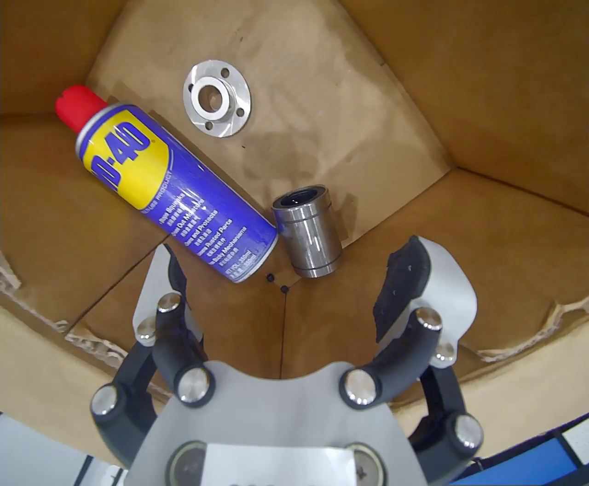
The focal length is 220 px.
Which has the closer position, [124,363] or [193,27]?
[124,363]

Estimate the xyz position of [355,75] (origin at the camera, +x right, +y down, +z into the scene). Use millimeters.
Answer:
(53, -128, 168)

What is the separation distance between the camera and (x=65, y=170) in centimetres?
15.7

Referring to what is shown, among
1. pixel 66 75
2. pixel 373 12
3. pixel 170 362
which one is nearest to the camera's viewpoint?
pixel 170 362

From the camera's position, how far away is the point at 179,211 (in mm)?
163

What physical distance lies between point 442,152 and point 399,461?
22.0 centimetres

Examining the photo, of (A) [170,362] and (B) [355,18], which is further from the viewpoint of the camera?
(B) [355,18]

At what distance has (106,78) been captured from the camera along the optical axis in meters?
0.177

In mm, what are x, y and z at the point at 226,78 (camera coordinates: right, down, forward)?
(-50, -125, 169)

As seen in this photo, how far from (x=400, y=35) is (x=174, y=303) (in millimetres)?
183

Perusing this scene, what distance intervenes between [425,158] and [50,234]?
0.941 feet

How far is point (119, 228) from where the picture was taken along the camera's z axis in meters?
0.164

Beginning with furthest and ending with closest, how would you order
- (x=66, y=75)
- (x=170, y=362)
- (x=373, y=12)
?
(x=66, y=75)
(x=373, y=12)
(x=170, y=362)

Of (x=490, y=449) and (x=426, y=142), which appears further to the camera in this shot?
(x=426, y=142)

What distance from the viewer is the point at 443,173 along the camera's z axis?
0.644 feet

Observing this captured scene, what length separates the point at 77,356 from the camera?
104mm

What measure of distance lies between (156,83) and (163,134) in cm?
5.6

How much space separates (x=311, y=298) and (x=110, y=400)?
7.26 inches

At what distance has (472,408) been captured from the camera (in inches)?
4.02

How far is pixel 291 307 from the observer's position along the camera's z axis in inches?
9.70

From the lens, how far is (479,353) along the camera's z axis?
0.099 metres

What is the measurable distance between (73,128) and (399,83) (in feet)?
0.826

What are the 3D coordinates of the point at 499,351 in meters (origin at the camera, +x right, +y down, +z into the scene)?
(0.099, 0.054, 0.093)
